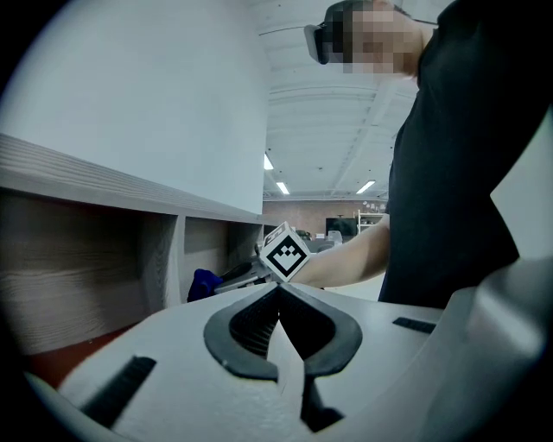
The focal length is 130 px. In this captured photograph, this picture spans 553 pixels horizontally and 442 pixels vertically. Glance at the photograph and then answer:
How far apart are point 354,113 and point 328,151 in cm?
101.6

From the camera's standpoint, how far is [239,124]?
1.775 feet

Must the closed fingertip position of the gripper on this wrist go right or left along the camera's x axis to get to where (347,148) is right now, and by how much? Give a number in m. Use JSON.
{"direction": "right", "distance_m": 1.431}

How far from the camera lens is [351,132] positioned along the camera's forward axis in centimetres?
187.2

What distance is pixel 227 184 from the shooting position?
0.483 metres

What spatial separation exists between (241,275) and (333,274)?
0.182 metres

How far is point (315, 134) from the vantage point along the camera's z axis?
6.724ft

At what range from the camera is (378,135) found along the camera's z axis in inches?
69.89

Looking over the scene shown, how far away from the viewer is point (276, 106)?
1537mm

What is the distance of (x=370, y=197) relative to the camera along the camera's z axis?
3769 mm

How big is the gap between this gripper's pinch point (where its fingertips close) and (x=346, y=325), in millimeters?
64

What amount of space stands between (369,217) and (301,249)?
445.9 centimetres

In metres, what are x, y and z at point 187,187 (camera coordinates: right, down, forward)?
(-0.240, -0.090, 0.298)

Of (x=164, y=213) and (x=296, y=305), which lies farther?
(x=164, y=213)

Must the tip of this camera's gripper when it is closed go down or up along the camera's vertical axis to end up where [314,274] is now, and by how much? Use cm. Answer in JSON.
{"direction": "down", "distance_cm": 5.2}

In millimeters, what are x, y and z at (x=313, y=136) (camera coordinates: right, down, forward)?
(654, -1578, 2117)

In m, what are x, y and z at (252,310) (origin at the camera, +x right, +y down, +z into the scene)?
(-0.016, 0.056, 0.072)

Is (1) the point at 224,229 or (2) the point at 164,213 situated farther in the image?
(1) the point at 224,229

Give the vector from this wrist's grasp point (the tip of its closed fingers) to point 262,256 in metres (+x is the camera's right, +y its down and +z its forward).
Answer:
(-0.032, 0.001, 0.088)

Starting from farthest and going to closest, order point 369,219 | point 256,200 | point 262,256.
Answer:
point 369,219
point 256,200
point 262,256

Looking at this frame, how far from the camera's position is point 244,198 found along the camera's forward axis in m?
0.622

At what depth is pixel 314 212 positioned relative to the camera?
3966mm

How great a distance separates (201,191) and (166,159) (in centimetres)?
13.9

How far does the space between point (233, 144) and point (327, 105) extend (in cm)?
186.9

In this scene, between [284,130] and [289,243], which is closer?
[289,243]

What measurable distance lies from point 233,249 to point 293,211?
3678 millimetres

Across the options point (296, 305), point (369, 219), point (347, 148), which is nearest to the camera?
point (296, 305)
